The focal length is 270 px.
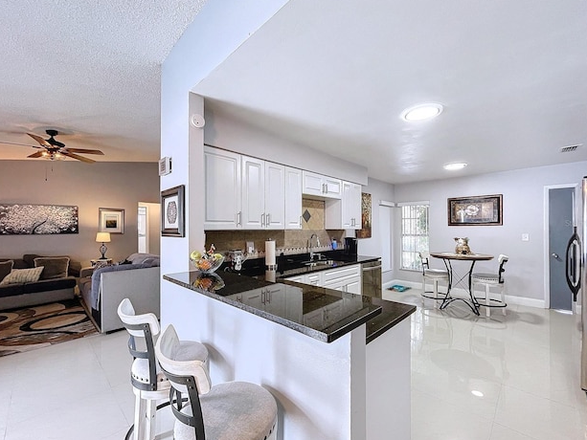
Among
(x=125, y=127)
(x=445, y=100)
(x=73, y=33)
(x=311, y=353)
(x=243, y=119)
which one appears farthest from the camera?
(x=125, y=127)

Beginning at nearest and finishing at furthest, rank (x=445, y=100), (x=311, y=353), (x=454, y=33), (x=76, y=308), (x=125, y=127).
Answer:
(x=311, y=353), (x=454, y=33), (x=445, y=100), (x=125, y=127), (x=76, y=308)

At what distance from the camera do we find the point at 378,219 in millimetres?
6096

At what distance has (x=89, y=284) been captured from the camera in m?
4.44

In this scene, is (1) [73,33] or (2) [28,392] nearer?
(1) [73,33]

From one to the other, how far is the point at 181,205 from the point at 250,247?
1.39 metres

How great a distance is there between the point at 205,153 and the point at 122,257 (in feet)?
18.5

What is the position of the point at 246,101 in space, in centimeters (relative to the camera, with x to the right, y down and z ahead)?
(-39, -97, 224)

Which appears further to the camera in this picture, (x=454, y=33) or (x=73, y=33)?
(x=73, y=33)

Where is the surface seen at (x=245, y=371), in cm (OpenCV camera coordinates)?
(-27, 85, 151)

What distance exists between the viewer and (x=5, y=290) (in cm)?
454

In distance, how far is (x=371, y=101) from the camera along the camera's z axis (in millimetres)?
2244

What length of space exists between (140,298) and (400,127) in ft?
13.7

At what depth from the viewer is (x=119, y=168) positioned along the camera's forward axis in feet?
21.7

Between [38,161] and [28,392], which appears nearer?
[28,392]

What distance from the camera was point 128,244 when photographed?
22.0ft

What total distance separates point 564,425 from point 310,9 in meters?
3.09

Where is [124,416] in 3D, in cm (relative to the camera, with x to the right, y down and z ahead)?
(-127, 147, 201)

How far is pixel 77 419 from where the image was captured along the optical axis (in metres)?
1.99

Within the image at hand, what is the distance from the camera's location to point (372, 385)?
4.33 feet

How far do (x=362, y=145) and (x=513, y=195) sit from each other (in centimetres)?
350

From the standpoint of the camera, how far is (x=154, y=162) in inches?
264

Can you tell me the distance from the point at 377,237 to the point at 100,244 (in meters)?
6.42
